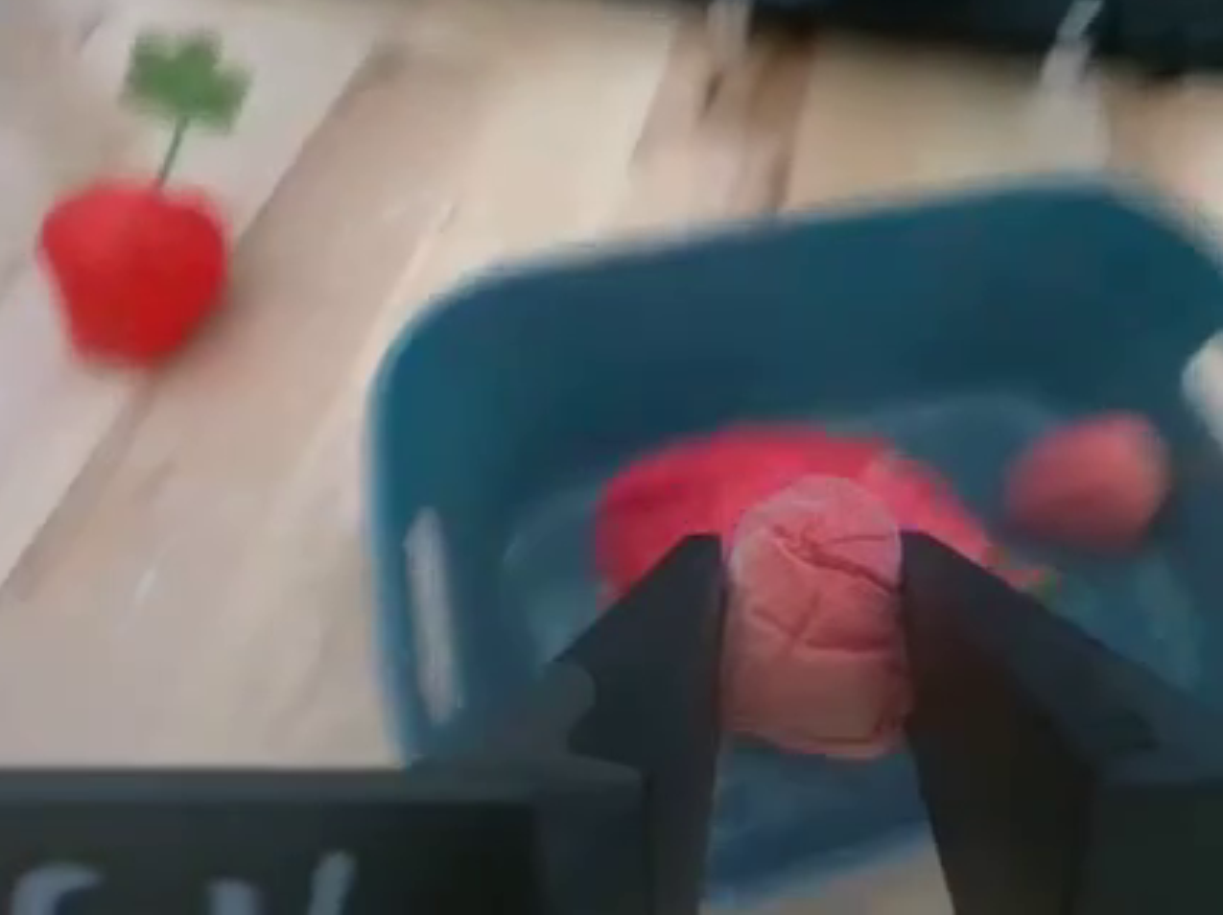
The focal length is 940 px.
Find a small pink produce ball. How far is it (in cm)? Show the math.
Position in the image: (1089, 479)
Edges: (1020, 460), (1166, 494)
Size in the image = √((1166 - 1020)² + (494 - 460)²) = 150 px
True size ≈ 2.9 cm
Distance from the camera = focal length × true size / size in the image = 940 × 2.9 / 150 = 18.2 cm
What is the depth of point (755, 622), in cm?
10.3
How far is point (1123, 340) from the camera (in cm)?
19.4
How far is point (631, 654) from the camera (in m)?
0.073
